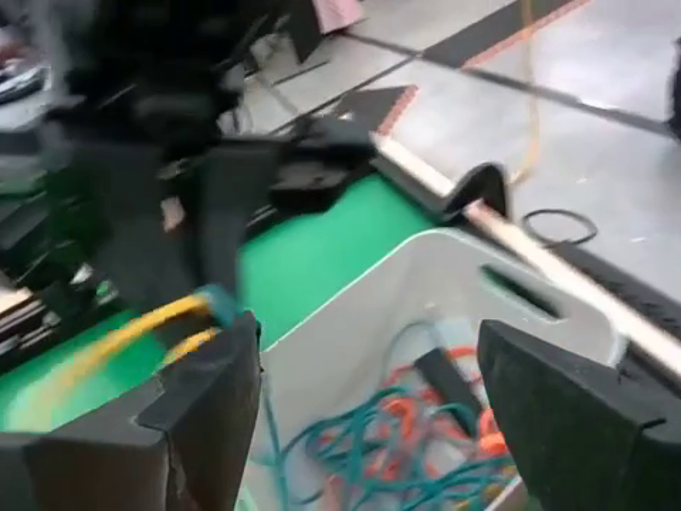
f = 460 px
Laterally, the white basket @ x=426, y=284 lies away from the gripper tips by 0.058 m right.
